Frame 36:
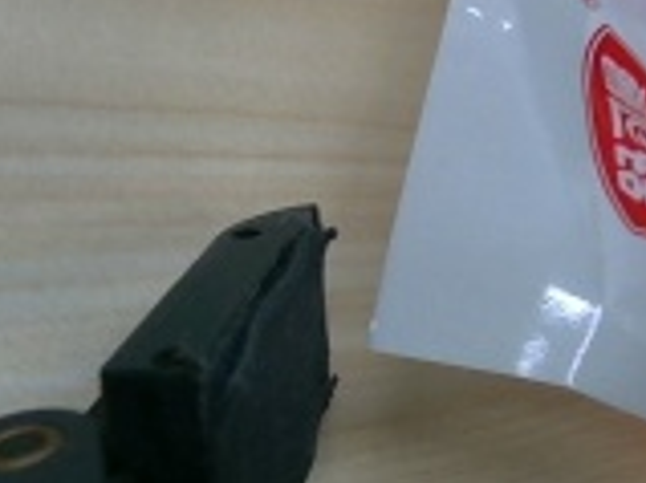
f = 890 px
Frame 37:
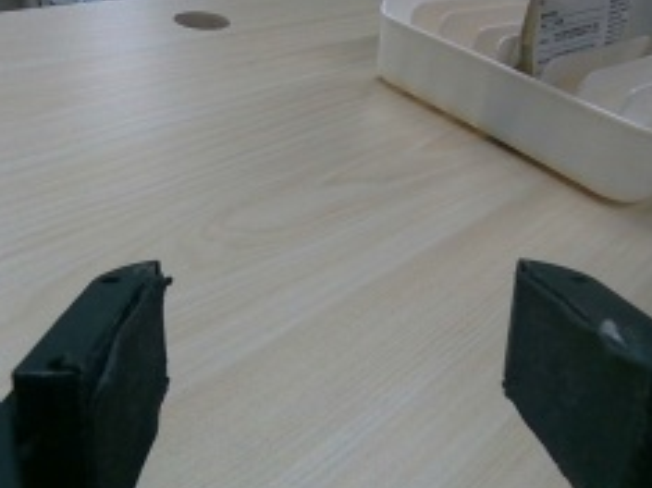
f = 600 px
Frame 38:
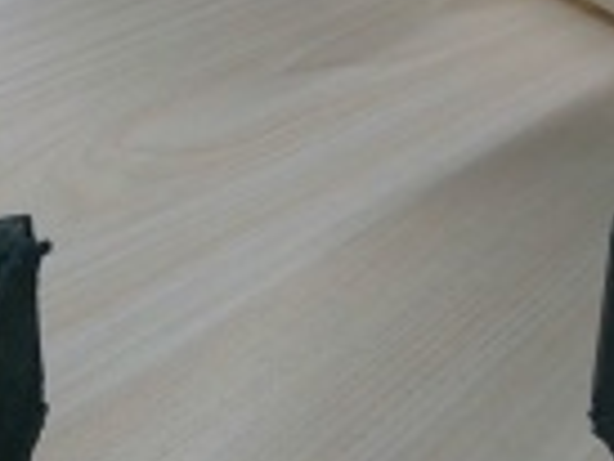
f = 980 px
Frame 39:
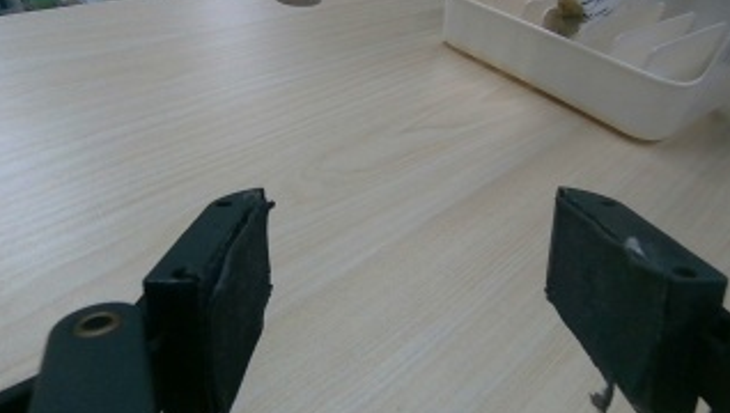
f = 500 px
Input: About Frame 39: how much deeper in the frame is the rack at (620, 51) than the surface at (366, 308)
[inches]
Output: About 5 inches.
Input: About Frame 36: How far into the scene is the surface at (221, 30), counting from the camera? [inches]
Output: About 5 inches.
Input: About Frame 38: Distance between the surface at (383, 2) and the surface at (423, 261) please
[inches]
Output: About 6 inches.
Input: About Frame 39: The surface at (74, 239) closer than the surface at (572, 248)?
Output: No.
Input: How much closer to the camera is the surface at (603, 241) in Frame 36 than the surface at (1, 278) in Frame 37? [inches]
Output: 5 inches.
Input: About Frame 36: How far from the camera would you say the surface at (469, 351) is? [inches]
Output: About 4 inches.
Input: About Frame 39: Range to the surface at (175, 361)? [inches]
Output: About 3 inches.
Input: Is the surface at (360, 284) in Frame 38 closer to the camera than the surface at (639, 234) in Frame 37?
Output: Yes.
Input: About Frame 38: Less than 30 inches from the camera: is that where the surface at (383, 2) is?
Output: Yes.
